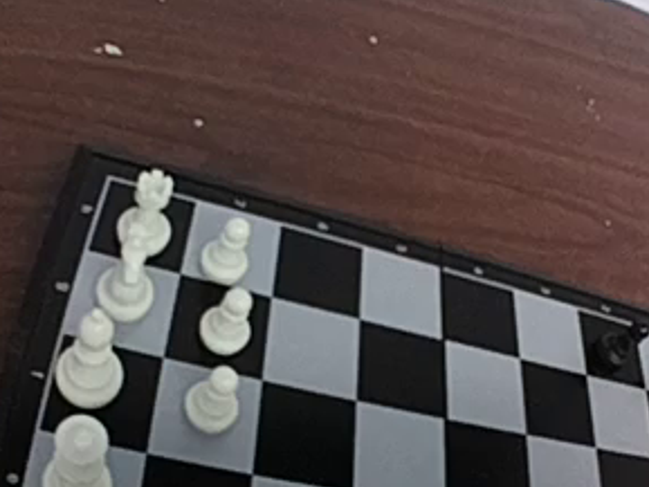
1. what's the real distance pixel column 250, row 176 to pixel column 295, row 212
Measure in cm. A rough figure will do.
4 centimetres
2. I want to know how far pixel column 439, row 373 is from pixel column 299, row 90. Measure in cm. A rough figure will do.
15 centimetres
3. Is it the case that pixel column 439, row 373 is closer to the camera than pixel column 549, row 28? (Y/N)
Y
4. Tell me the distance from the viewpoint to pixel column 55, row 171. Measure in cm. A rough figure will do.
27 centimetres
